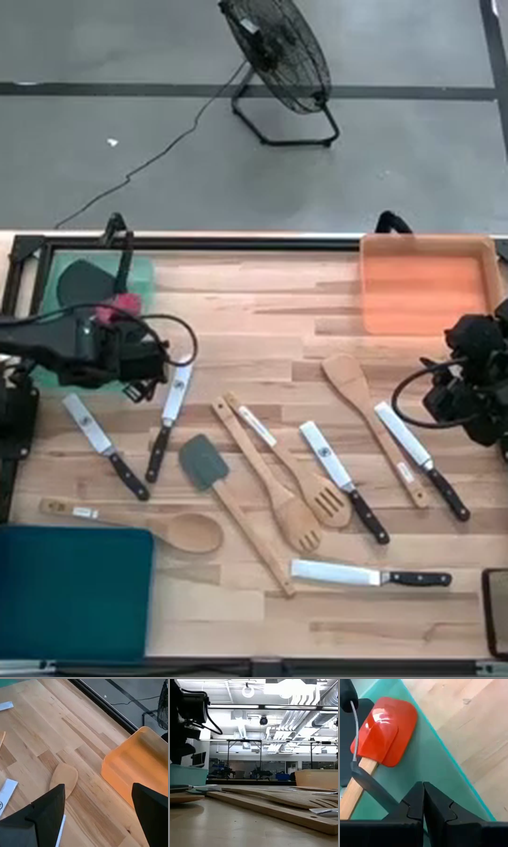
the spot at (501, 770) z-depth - 15.0 centimeters
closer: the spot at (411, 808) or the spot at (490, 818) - the spot at (411, 808)
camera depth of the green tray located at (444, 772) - 16.8 centimeters
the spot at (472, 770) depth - 15.8 centimeters
